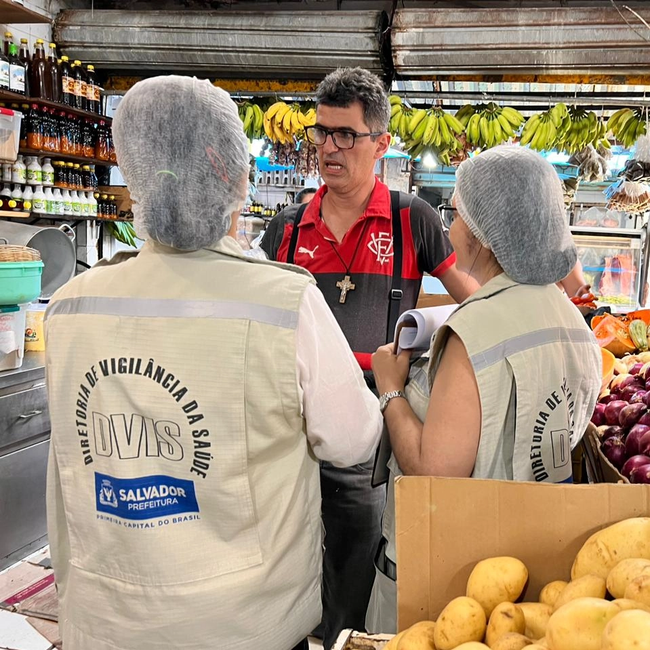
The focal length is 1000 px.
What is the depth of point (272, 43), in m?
3.094
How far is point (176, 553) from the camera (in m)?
1.460
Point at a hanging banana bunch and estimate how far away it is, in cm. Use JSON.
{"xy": [493, 125], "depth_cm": 323.0}
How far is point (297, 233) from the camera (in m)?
2.065
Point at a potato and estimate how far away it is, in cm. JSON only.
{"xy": [497, 581], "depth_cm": 135.7}
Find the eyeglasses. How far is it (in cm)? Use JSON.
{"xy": [336, 136], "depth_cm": 200.6}
